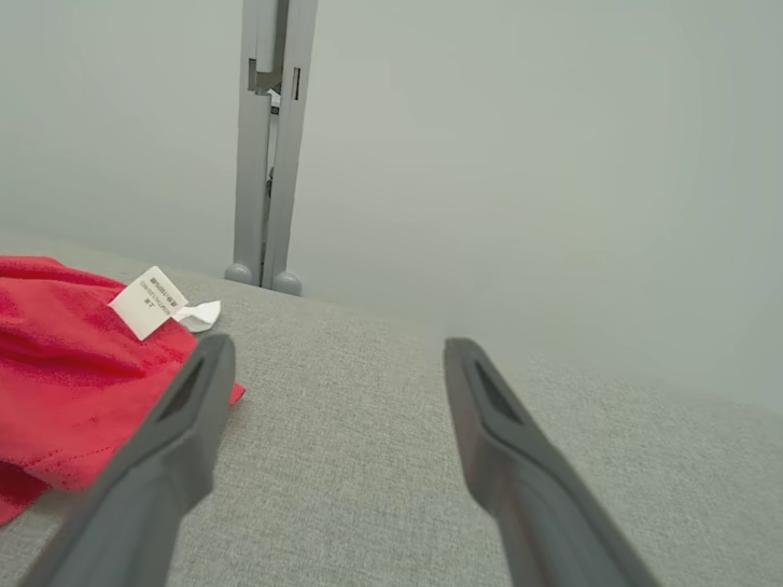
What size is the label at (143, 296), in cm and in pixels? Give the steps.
Physical span ≈ 2.6 cm
Edge pixels: (130, 281), (164, 321)
Apparent span = √((164 - 130)² + (321 - 281)²) = 52 px
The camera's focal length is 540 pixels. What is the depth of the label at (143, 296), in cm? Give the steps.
Distance = focal length × physical span / apparent span = 540 × 2.6 / 52 = 27.0 cm
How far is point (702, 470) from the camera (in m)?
0.31
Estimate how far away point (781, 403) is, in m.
0.68
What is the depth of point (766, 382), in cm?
67.5
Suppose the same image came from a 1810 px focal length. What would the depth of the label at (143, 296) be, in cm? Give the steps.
Distance = focal length × physical span / apparent span = 1810 × 2.6 / 52 = 90.5 cm
